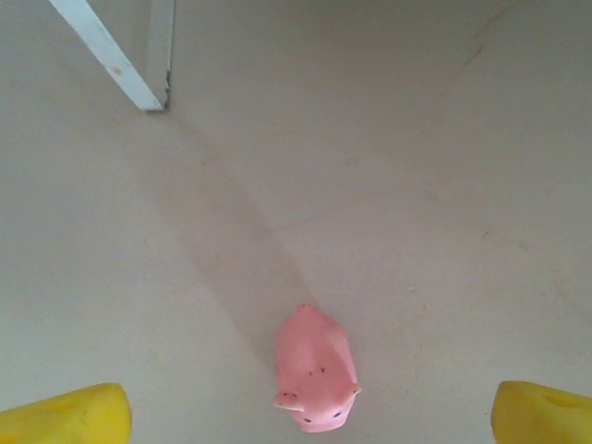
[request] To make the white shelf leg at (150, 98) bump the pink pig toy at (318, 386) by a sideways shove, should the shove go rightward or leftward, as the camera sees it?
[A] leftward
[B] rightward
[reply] B
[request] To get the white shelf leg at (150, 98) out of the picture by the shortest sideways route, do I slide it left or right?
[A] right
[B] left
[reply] B
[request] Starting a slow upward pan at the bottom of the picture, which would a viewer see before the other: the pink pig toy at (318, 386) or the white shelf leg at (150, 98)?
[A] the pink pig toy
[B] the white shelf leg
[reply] A
